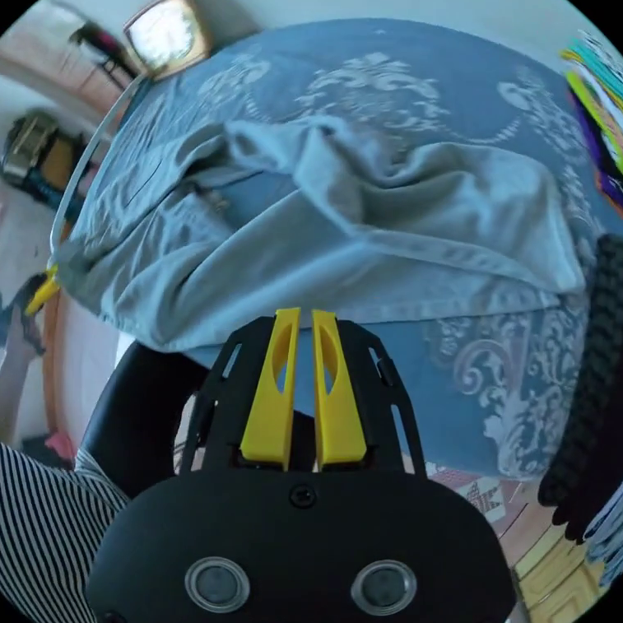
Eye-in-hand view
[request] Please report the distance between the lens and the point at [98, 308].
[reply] 37.9 cm
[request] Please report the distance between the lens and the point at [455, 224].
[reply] 22.7 cm
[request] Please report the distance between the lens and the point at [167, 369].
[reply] 37.0 cm
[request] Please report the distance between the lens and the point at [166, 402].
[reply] 35.8 cm
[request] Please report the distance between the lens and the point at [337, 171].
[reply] 21.0 cm
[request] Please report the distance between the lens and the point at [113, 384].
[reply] 32.0 cm
